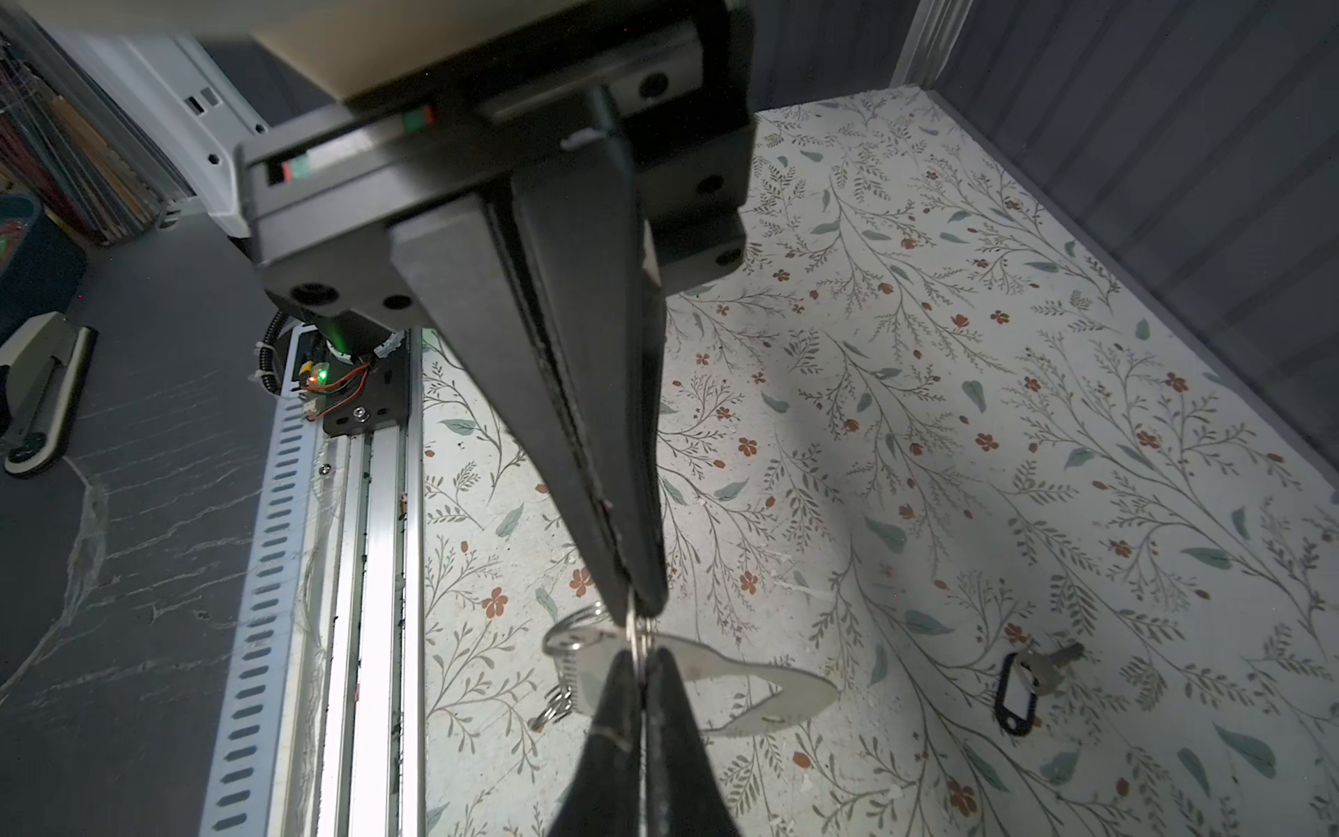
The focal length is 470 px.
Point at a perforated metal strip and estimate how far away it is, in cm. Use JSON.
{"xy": [239, 786], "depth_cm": 29.1}
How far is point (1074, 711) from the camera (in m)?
0.300
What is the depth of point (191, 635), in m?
0.334
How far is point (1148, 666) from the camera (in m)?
0.312
